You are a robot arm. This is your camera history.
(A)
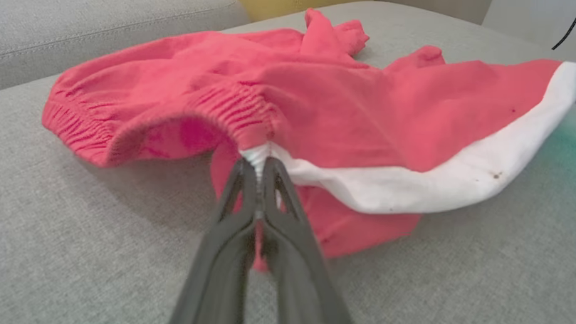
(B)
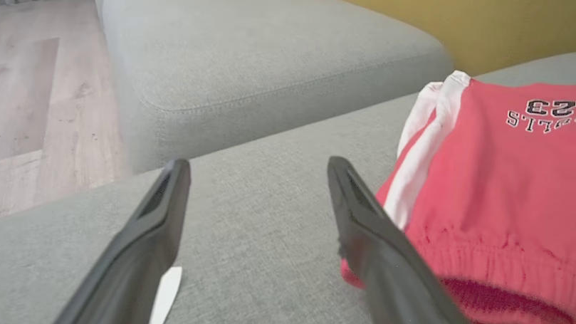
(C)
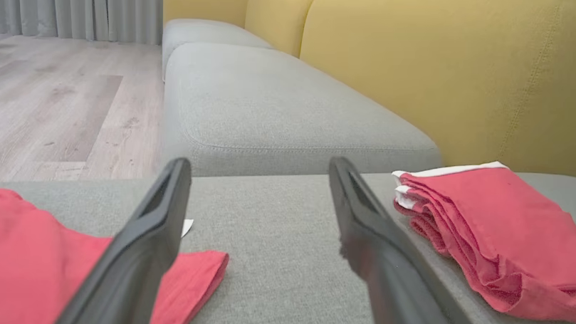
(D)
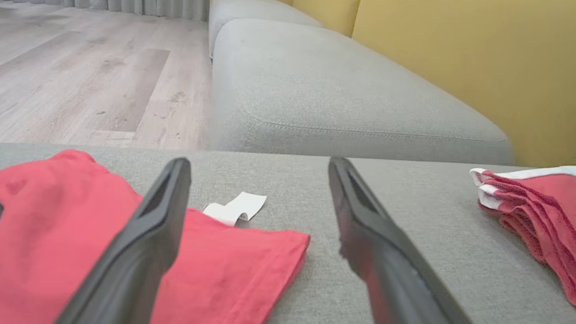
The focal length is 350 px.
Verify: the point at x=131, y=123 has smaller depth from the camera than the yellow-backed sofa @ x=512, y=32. No.
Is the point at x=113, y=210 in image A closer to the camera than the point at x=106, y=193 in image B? Yes.
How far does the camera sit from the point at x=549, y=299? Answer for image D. Roughly 24.6 cm.
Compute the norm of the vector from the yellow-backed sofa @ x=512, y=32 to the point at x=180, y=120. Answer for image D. Roughly 102.2 cm.
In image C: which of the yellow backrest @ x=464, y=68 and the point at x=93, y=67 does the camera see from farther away The point at x=93, y=67.
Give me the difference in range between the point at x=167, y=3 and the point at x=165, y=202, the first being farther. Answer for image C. Roughly 254.6 cm.
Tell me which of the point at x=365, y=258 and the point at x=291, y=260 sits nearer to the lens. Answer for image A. The point at x=291, y=260.
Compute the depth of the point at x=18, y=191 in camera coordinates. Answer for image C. Roughly 33.1 cm.
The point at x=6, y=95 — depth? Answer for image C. Roughly 149.6 cm.
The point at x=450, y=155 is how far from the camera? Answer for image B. Roughly 21.3 cm.
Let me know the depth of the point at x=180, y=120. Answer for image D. Roughly 125.9 cm.
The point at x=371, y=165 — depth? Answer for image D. Roughly 40.5 cm.
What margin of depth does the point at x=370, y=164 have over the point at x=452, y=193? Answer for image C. Roughly 34.2 cm.
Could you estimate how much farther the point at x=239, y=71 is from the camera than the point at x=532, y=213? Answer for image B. Roughly 31.8 cm.
